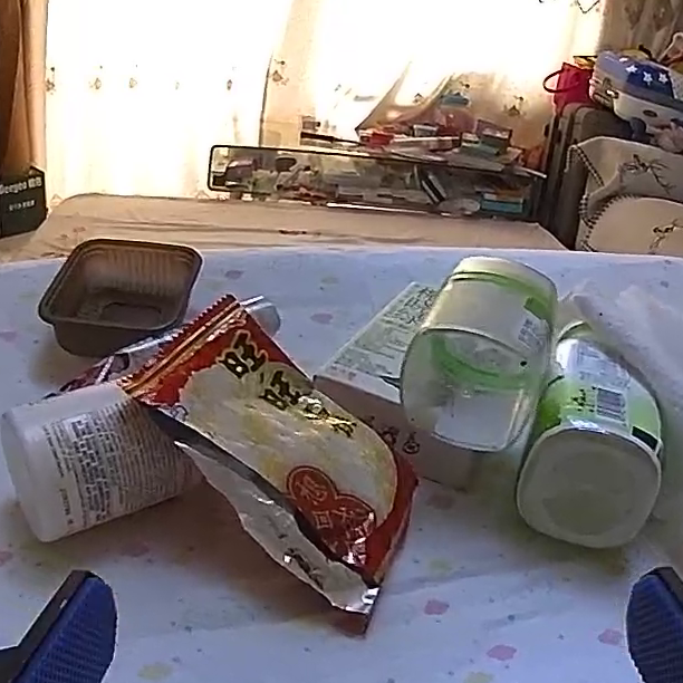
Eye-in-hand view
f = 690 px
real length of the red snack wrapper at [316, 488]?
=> 10.7 centimetres.
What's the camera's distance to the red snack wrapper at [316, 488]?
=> 22.3 centimetres.
